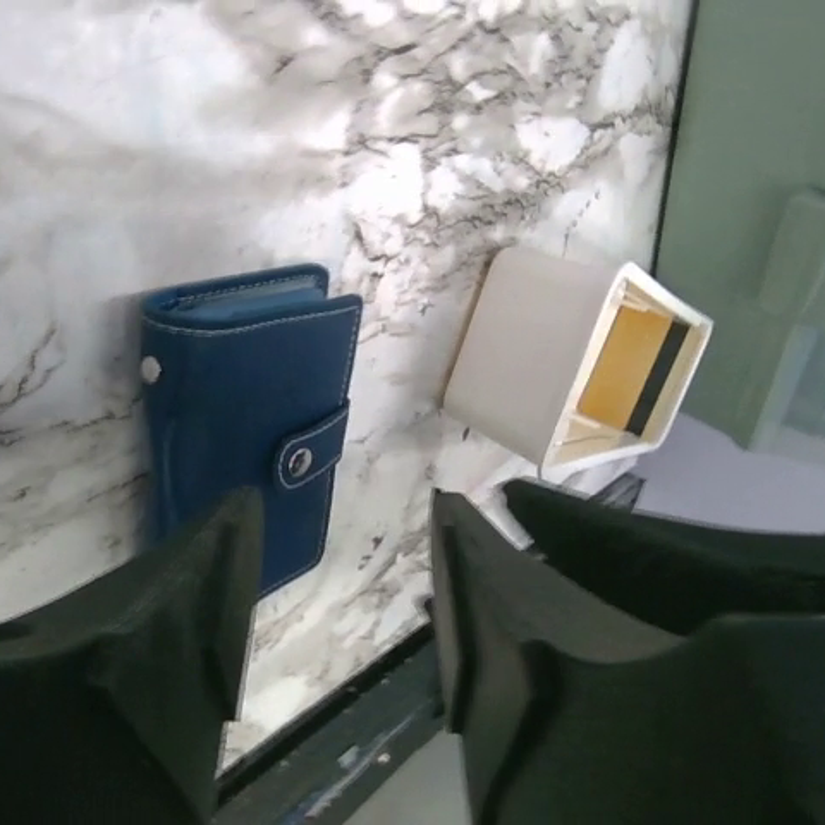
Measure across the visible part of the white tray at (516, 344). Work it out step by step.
Real size ≈ 8.9 cm
Edges: (529, 461), (616, 262)
Size in pixels = √((616 − 529)² + (461 − 262)²) = 217 px
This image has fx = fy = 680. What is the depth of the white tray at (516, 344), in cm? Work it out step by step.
Depth = focal length × real size ÷ size in pixels = 680 × 8.9 ÷ 217 = 27.9 cm
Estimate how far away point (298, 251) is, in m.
0.212
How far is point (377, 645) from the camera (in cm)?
38.8
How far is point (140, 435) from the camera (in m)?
0.191
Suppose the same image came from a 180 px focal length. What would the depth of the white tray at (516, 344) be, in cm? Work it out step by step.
Depth = focal length × real size ÷ size in pixels = 180 × 8.9 ÷ 217 = 7.4 cm
